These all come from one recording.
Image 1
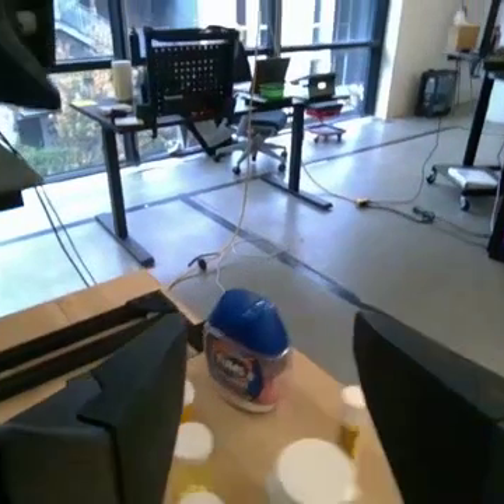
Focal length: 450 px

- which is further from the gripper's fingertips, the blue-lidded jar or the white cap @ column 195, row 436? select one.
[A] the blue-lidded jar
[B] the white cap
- A
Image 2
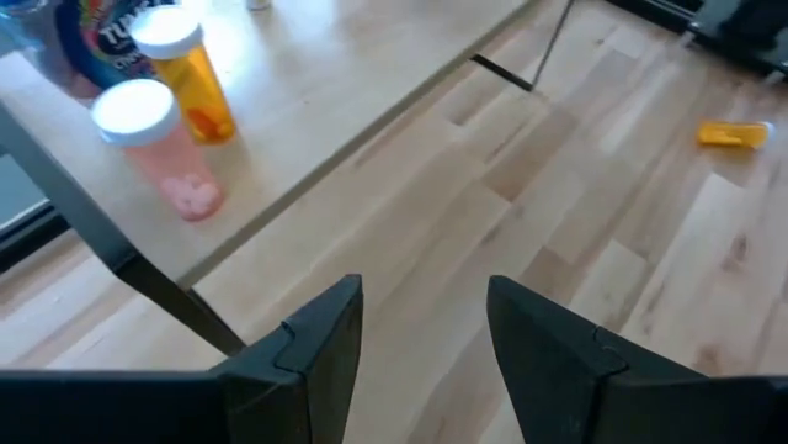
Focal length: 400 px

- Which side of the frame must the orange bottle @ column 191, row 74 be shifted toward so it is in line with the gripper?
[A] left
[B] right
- B
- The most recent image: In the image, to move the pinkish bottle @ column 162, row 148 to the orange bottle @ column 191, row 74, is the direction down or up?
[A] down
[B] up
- B
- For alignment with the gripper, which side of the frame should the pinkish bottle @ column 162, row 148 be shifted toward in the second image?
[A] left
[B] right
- B
